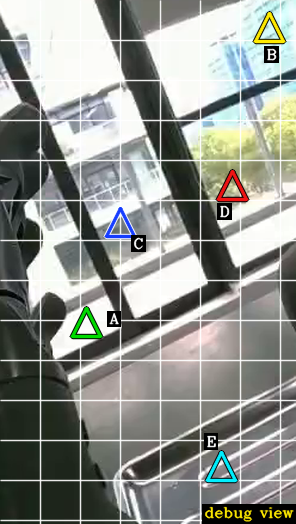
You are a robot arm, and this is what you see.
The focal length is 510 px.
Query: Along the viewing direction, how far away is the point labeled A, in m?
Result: 2.86 m
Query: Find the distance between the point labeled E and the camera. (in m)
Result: 0.41 m
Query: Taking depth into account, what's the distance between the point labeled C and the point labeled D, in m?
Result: 0.67 m
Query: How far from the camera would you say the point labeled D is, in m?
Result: 2.88 m
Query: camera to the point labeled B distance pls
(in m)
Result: 2.66 m
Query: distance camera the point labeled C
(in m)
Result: 2.78 m
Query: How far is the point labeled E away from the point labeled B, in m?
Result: 2.72 m
